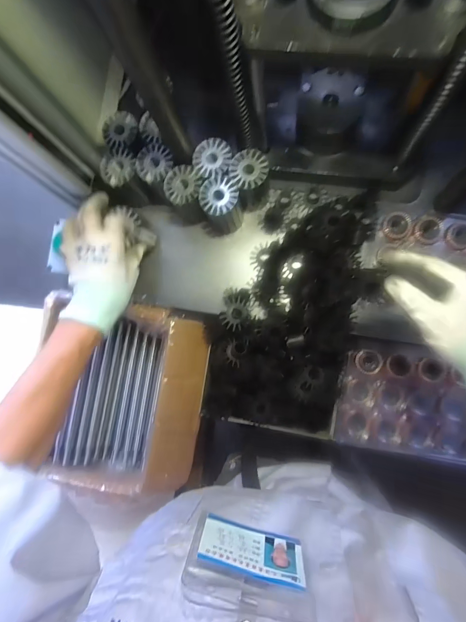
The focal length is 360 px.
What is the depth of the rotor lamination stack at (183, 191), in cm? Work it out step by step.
Endpoints: (183, 164), (188, 224)
Actual span: about 8.8 cm
Span in pixels = sqrt((188 - 183)^2 + (224 - 164)^2) = 60 px
Depth = focal length * actual span / span in pixels = 360 * 8.8 / 60 = 52.8 cm
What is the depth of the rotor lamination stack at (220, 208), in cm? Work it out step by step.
Endpoints: (222, 175), (221, 234)
Actual span: about 8.7 cm
Span in pixels = sqrt((222 - 221)^2 + (234 - 175)^2) = 59 px
Depth = focal length * actual span / span in pixels = 360 * 8.7 / 59 = 53.1 cm
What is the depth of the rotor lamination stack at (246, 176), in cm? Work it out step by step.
Endpoints: (248, 148), (248, 211)
Actual span: about 9.2 cm
Span in pixels = 211 - 148 = 63 px
Depth = focal length * actual span / span in pixels = 360 * 9.2 / 63 = 52.6 cm
